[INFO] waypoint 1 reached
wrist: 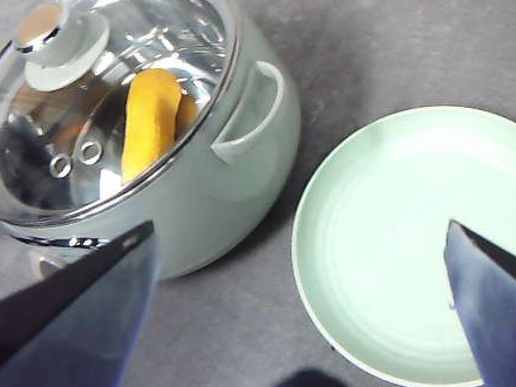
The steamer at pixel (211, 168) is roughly 21.9 cm across.
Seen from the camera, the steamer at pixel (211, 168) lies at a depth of 35.3 cm.
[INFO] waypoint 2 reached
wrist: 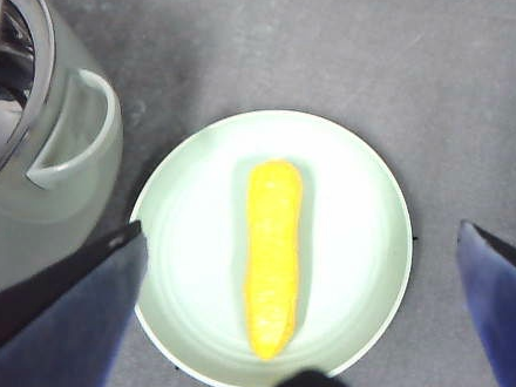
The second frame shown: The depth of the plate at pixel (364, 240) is 38.5 cm.
